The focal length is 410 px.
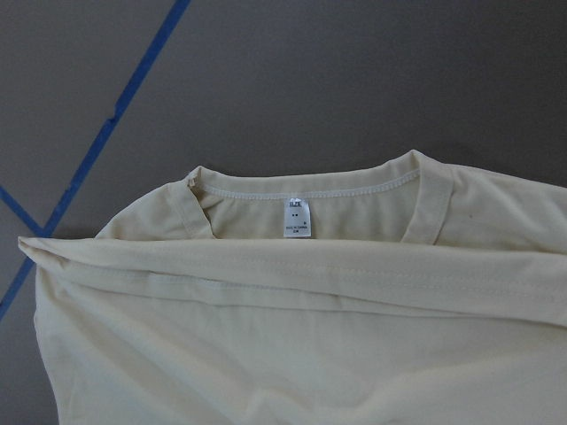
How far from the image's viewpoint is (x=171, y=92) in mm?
300

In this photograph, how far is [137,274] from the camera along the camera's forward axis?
313mm

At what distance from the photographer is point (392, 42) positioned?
248 mm

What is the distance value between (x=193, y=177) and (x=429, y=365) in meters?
0.201

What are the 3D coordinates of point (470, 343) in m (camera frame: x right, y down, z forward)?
(0.114, 0.081, 0.251)

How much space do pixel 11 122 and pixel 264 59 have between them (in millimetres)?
239

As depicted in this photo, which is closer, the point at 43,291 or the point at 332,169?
the point at 332,169

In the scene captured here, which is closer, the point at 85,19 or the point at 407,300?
the point at 407,300

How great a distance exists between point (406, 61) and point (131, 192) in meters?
0.220

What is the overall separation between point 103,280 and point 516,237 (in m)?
0.292

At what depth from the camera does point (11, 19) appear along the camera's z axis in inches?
13.51

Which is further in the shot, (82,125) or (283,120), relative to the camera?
(82,125)

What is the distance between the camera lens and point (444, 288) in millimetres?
251

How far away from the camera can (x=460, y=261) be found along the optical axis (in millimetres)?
246

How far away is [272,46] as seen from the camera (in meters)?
0.272

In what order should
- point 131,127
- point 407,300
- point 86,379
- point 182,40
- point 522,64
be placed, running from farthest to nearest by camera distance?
point 86,379
point 131,127
point 182,40
point 407,300
point 522,64

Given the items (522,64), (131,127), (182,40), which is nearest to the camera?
(522,64)

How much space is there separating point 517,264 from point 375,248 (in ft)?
0.264

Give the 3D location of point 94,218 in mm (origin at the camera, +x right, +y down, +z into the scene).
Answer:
(-155, 6, 334)

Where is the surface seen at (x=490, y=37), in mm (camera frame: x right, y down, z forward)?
(116, -98, 231)

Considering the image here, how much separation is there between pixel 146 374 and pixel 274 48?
0.886ft

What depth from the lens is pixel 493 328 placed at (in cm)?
24.6

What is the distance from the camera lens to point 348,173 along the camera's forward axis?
0.264m
